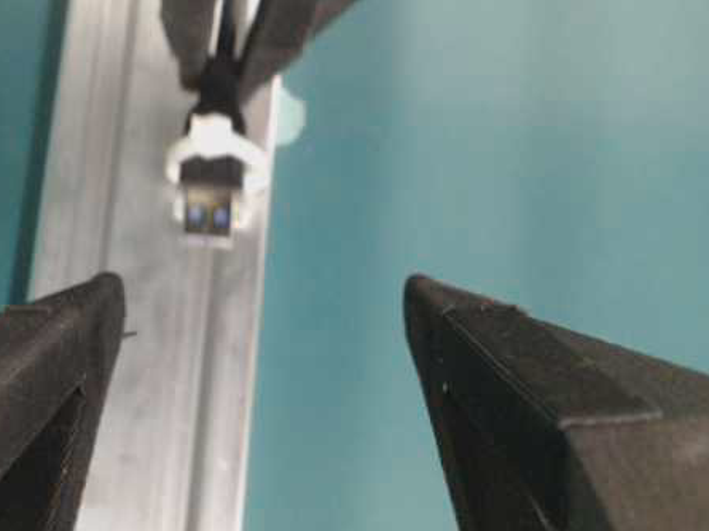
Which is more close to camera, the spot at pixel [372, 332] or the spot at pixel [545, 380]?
The spot at pixel [545, 380]
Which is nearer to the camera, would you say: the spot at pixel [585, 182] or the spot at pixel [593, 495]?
The spot at pixel [593, 495]
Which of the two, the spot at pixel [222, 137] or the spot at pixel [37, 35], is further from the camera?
The spot at pixel [37, 35]
